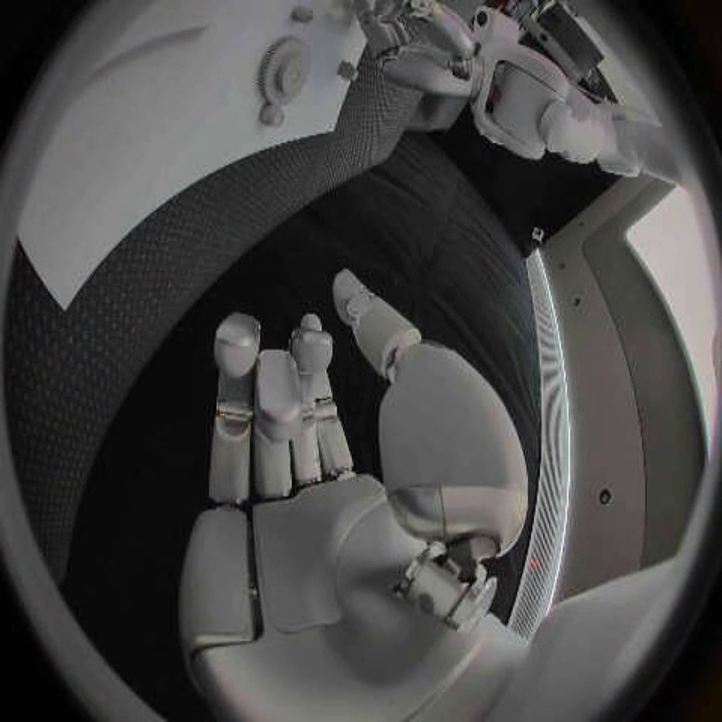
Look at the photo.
The camera is separated from the surface at <343, 136> by 30.0 cm.
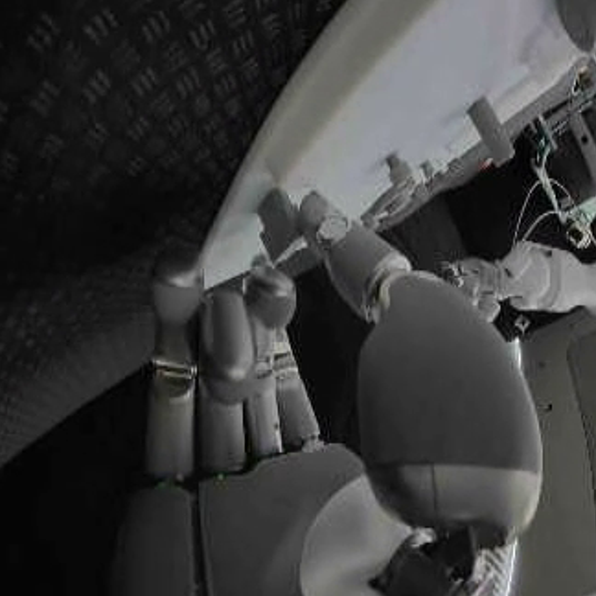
The camera is separated from the surface at <284, 214> by 11.3 cm.
